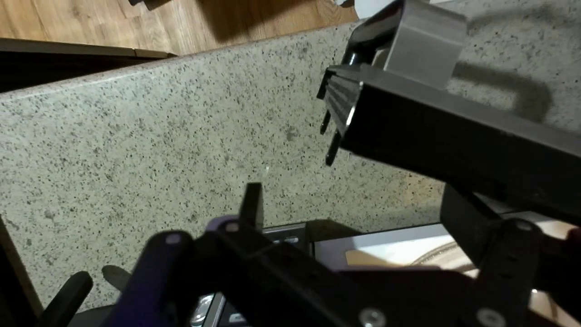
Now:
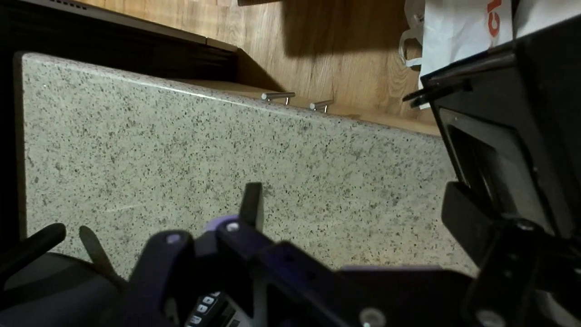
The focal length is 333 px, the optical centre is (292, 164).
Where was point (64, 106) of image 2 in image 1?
[27, 144]
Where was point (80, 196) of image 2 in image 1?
[88, 236]
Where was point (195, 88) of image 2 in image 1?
[171, 59]
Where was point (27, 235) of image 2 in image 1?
[43, 307]
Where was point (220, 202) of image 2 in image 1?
[246, 168]
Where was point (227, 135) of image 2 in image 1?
[225, 93]
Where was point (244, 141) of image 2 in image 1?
[246, 91]
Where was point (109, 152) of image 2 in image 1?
[102, 172]
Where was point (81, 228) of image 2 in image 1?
[104, 269]
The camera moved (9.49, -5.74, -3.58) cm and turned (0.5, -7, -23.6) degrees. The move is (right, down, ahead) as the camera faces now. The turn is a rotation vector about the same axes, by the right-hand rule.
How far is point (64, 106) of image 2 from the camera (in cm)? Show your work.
In image 1: (27, 144)
Lens distortion: small
With the camera's turn undone = (27, 144) rotated by (-0.5, 7, 23.6) degrees = (114, 60)
Shift in x = 114 − 64 = 50 px
Pixels from centre = 114 − 292 = -178 px
Depth = (focal length × move right − pixels from centre × move ahead) ÷ shift = (333 × 9.49 − (-178) × (-3.58)) ÷ 50 = (3160.17 − 637.24) ÷ 50 = 2522.93 ÷ 50 = 50.5 cm
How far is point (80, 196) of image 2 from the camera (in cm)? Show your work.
In image 1: (88, 236)
Lens distortion: small
With the camera's turn undone = (88, 236) rotated by (-0.5, 7, 23.6) degrees = (128, 160)
Shift in x = 128 − 80 = 48 px
Pixels from centre = 128 − 292 = -164 px
Depth = (focal length × move right − pixels from centre × move ahead) ÷ shift = (333 × 9.49 − (-164) × (-3.58)) ÷ 48 = (3160.17 − 587.12) ÷ 48 = 2573.05 ÷ 48 = 53.6 cm
